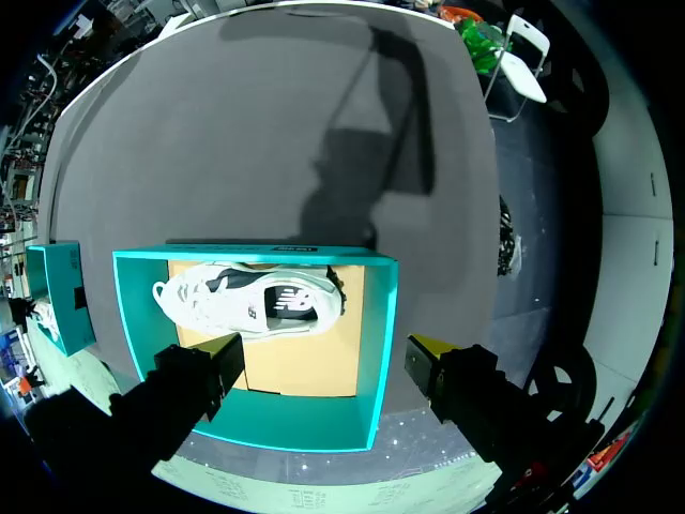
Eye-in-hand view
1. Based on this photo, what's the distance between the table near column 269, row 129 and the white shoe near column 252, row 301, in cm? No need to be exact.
28cm
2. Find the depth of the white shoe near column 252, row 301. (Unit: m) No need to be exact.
0.25m
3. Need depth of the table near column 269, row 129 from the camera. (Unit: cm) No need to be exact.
33cm
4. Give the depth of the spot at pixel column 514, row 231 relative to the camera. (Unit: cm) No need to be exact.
114cm
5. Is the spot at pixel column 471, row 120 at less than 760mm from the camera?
yes
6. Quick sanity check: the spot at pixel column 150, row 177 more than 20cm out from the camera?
yes
